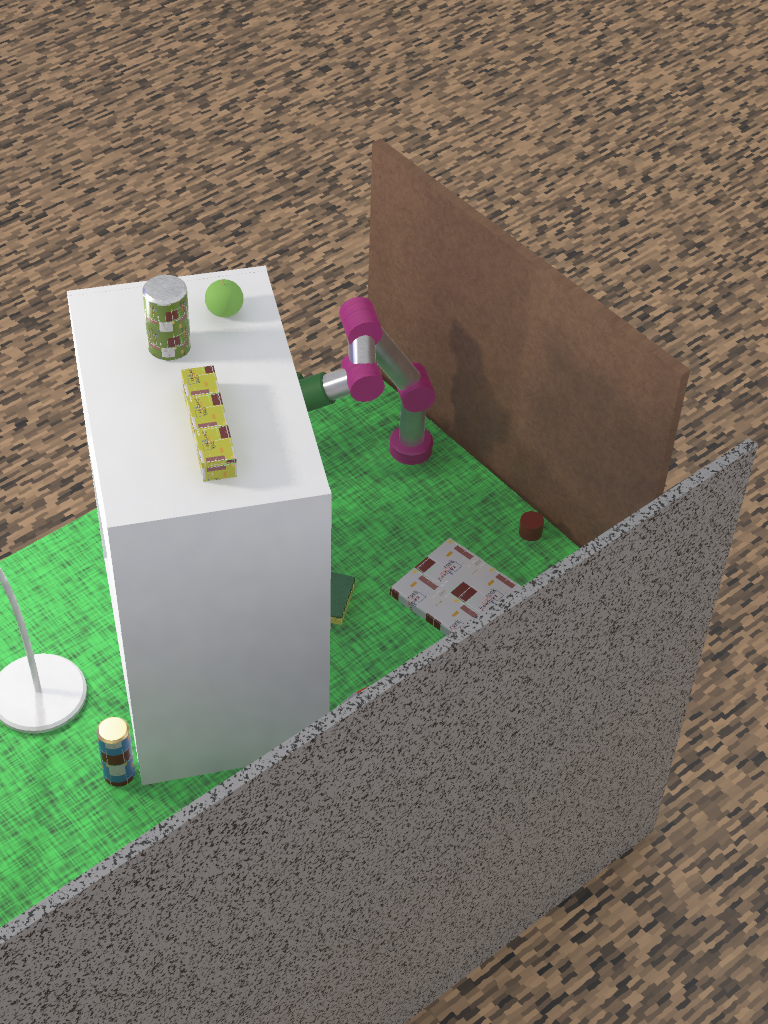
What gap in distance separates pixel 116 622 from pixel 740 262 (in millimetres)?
2435

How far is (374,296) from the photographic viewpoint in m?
3.49

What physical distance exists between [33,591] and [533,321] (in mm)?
1033

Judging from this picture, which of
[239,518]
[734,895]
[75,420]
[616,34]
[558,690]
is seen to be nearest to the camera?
[239,518]

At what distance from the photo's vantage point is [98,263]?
187.67 inches

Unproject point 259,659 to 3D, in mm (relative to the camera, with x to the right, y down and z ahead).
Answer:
(-196, 232, 2735)

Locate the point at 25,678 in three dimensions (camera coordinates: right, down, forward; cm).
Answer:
(-62.5, 29.0, 303.4)

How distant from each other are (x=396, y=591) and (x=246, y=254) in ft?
6.17

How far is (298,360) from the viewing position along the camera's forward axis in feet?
14.87

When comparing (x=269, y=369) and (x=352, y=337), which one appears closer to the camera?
(x=269, y=369)

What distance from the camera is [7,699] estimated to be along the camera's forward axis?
3.00 m

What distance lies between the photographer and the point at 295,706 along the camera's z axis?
2850 mm

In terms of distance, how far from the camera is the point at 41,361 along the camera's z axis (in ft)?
14.77

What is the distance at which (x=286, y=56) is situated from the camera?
545.8 cm

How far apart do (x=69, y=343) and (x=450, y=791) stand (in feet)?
7.17

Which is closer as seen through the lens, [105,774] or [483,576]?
[105,774]

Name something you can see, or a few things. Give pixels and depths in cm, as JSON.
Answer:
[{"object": "can", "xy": [167, 317], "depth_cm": 259.1}]

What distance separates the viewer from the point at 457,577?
126.48 inches
